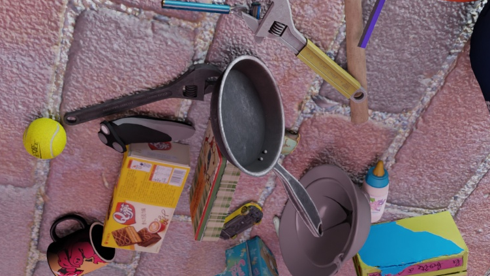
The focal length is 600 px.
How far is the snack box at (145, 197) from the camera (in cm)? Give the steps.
Edge pixels: (162, 142), (131, 250)
Physical span parallel to the image plane ~ 20.1 cm
Span in the image = sqrt((162 - 131)**2 + (250 - 142)**2) = 112 px
Distance = focal length * physical span / span in the image = 600 * 20.1 / 112 = 107.7 cm
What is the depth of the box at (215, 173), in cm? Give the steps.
Edge pixels: (209, 120), (214, 240)
Physical span parallel to the image plane ~ 20.9 cm
Span in the image = sqrt((214 - 209)**2 + (240 - 120)**2) = 120 px
Distance = focal length * physical span / span in the image = 600 * 20.9 / 120 = 104.5 cm
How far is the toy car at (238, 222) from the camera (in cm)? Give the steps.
Edge pixels: (220, 233), (262, 209)
Physical span parallel to the image plane ~ 9.5 cm
Span in the image = sqrt((262 - 220)**2 + (233 - 209)**2) = 48 px
Distance = focal length * physical span / span in the image = 600 * 9.5 / 48 = 118.8 cm
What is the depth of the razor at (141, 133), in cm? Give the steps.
Edge pixels: (100, 140), (191, 123)
Physical span parallel to the image plane ~ 15.2 cm
Span in the image = sqrt((191 - 100)**2 + (140 - 123)**2) = 93 px
Distance = focal length * physical span / span in the image = 600 * 15.2 / 93 = 98.1 cm
